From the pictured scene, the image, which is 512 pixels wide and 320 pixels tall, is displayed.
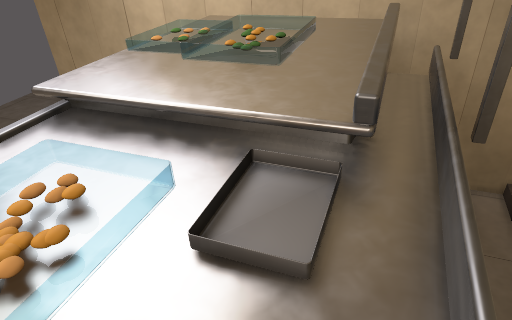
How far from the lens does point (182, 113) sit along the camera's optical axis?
905 mm

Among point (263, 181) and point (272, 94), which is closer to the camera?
point (263, 181)

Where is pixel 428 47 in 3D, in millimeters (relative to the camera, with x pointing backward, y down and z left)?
(-1811, -576, -884)

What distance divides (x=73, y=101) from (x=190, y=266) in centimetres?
81.2

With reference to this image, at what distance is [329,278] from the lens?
1.684 feet

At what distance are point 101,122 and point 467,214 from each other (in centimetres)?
92.0

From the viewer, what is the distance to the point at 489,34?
5.547 feet

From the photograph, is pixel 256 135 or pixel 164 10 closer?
pixel 256 135

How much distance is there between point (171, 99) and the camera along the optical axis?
3.021 feet

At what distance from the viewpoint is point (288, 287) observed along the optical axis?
503 mm

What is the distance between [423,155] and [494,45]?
1323 mm

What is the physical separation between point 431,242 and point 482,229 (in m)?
1.565

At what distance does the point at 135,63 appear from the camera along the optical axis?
48.05 inches

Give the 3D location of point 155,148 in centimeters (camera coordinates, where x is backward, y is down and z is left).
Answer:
(-86.6, -2.8, 24.6)

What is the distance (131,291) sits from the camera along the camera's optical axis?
51.0 cm

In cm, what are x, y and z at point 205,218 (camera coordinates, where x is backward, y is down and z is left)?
(-61.1, 10.1, 8.7)

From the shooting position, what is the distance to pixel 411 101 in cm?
103.8

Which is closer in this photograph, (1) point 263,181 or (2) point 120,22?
(1) point 263,181

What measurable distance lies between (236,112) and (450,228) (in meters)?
0.511

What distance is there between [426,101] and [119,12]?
2101 mm

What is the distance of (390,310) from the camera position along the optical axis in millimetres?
465

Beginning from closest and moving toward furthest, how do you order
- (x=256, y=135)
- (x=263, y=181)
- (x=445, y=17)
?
(x=263, y=181) → (x=256, y=135) → (x=445, y=17)

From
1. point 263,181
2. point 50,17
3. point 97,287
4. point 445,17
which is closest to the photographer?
point 97,287
